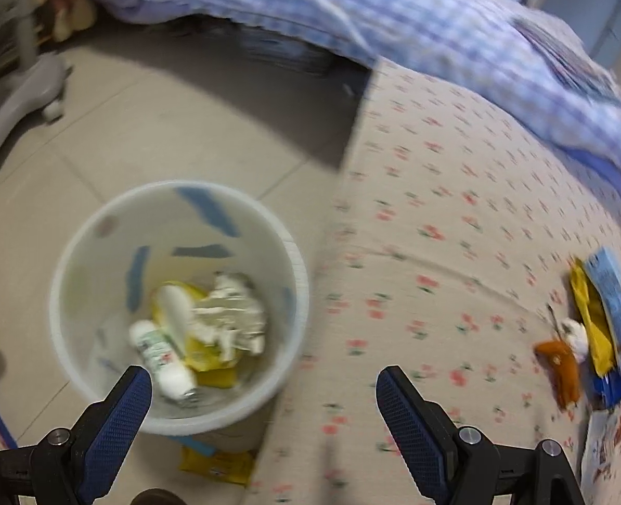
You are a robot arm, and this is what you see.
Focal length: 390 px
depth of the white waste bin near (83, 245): 0.197 m.
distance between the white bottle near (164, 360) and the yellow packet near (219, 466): 0.212 m.
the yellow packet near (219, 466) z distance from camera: 0.364 m.
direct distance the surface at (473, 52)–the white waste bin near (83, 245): 0.547 m.
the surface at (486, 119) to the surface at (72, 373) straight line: 0.493 m.
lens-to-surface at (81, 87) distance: 0.725 m.
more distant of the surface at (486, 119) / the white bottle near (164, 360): The surface at (486, 119).
